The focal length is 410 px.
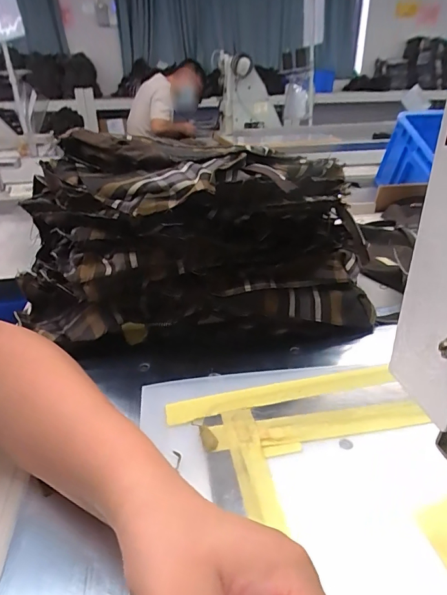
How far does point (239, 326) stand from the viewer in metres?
0.465

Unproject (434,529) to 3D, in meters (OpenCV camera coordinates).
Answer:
(0.125, 0.138, 0.246)

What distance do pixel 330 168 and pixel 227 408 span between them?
0.275 metres

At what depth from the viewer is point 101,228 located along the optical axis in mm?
401

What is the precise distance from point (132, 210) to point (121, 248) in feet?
0.162

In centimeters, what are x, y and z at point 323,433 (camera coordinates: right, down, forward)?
(7.6, 10.3, 31.3)

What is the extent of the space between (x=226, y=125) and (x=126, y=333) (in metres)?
2.318

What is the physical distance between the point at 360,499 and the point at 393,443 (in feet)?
0.185

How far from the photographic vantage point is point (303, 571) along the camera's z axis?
0.161 m

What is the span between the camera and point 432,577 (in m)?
0.225

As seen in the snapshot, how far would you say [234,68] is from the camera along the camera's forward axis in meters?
2.281

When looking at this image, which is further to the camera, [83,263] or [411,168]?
[411,168]

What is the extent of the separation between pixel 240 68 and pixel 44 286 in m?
2.196

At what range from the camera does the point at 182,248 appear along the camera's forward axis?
0.373 meters

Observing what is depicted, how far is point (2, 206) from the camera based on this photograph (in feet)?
3.520

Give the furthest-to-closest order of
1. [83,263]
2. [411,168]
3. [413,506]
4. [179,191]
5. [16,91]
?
[16,91] > [411,168] > [83,263] > [179,191] > [413,506]

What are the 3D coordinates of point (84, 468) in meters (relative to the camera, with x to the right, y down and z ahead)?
(-0.075, 0.093, 0.224)

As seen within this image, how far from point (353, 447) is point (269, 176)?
0.769 ft

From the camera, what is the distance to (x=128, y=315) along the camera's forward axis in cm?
42.5

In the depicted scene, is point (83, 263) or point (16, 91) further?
point (16, 91)

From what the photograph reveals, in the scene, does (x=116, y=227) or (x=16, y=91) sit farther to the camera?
(x=16, y=91)

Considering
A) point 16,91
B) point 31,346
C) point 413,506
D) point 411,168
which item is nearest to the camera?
point 413,506

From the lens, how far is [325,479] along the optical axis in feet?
0.926
